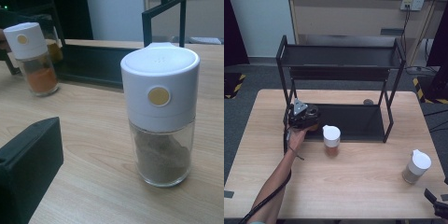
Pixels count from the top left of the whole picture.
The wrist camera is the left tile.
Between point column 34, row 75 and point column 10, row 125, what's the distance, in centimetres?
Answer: About 11.1 centimetres, straight-line.
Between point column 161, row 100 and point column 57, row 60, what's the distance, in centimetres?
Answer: About 48.5 centimetres, straight-line.
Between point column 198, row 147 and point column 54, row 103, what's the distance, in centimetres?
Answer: About 28.7 centimetres, straight-line.
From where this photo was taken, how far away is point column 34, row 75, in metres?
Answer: About 0.423 metres from the camera.
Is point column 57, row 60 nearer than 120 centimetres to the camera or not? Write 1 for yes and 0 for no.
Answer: 1
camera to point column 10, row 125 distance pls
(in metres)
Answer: 0.378 metres, roughly.
